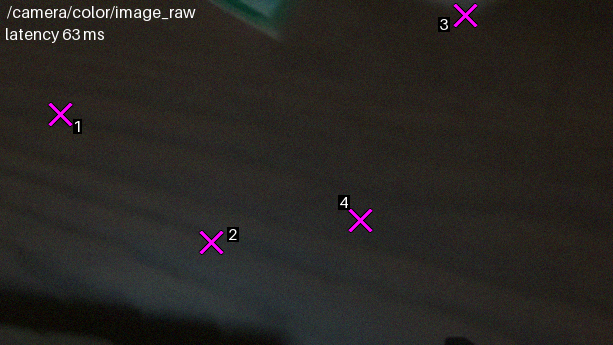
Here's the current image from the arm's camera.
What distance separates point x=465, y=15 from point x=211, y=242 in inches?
About 4.5 in
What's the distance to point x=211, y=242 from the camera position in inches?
About 9.4 in
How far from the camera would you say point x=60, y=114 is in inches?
About 9.3 in
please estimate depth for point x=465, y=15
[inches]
About 8.9 in
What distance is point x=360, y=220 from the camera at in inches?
About 9.2 in
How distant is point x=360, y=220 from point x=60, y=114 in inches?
About 4.5 in
